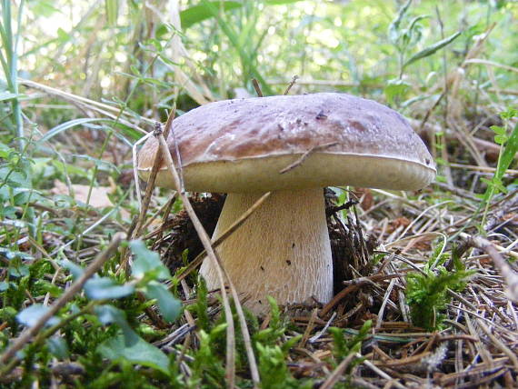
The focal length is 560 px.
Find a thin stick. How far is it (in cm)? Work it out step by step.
Position in the image: (221, 278)
Endpoints: (159, 131), (255, 385)
Span in the image = √((255 - 159)² + (385 - 131)²) = 272 px
True span ≈ 8.6 cm
Depth = focal length × true span / span in the image = 560 × 8.6 / 272 = 17.7 cm
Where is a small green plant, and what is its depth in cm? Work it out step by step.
Position in the image: (434, 289)
Endpoints: (416, 325), (453, 249)
Span in the image = √((453 - 416)² + (325 - 249)²) = 85 px
True span ≈ 2.9 cm
Depth = focal length × true span / span in the image = 560 × 2.9 / 85 = 19.1 cm
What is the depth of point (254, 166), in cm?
17.3
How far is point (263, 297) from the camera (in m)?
0.21
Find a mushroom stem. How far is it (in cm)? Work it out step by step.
Position in the image: (276, 248)
Endpoints: (204, 261), (330, 244)
Span in the image = √((330 - 204)² + (261 - 244)²) = 127 px
True span ≈ 4.9 cm
Depth = focal length × true span / span in the image = 560 × 4.9 / 127 = 21.6 cm
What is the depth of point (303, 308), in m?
0.21
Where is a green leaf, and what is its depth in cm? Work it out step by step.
Position in the image: (134, 352)
Endpoints: (101, 344), (168, 362)
Span in the image = √((168 - 101)² + (362 - 344)²) = 69 px
True span ≈ 2.0 cm
Depth = focal length × true span / span in the image = 560 × 2.0 / 69 = 16.2 cm
